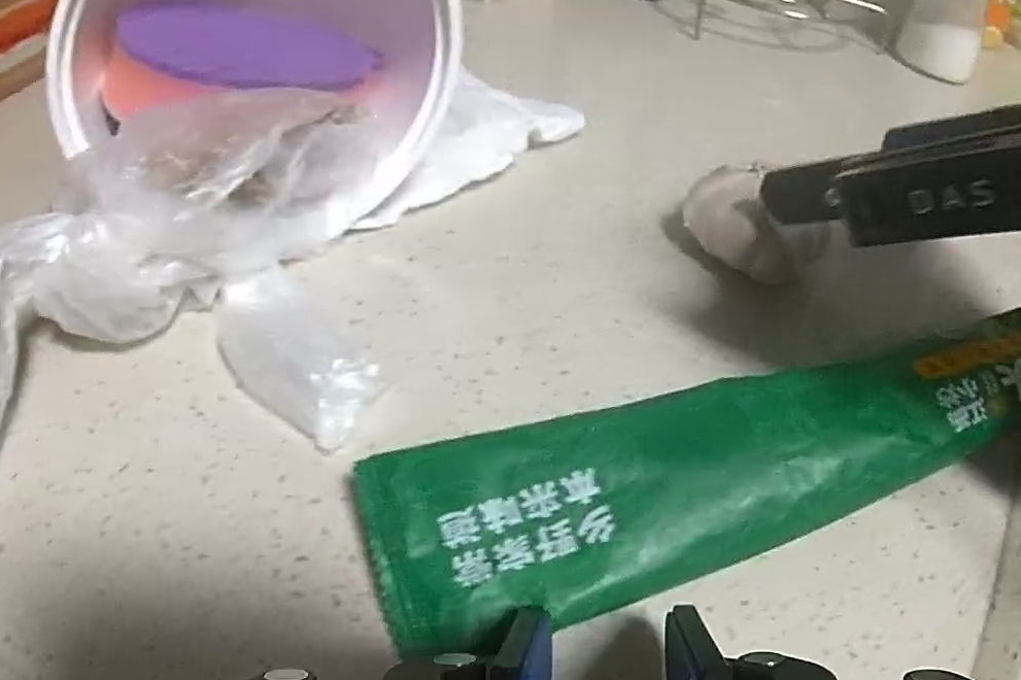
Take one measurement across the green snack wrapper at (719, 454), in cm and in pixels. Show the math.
Physical size ≈ 4.7 cm
Opposite edges: (704, 386), (743, 558)
Apparent size = √((743 − 704)² + (558 − 386)²) = 176 px
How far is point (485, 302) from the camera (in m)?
0.25
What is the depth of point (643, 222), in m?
0.29
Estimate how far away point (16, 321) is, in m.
0.18
